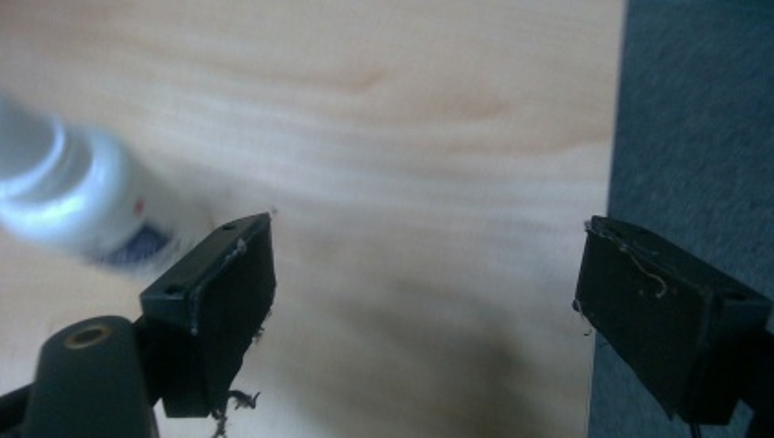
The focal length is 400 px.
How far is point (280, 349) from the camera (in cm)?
12.4
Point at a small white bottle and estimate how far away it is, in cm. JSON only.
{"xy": [70, 196], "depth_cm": 8.5}
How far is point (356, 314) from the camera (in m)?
0.128
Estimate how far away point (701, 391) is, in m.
0.064
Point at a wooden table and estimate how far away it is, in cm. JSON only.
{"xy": [411, 117], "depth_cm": 15.6}
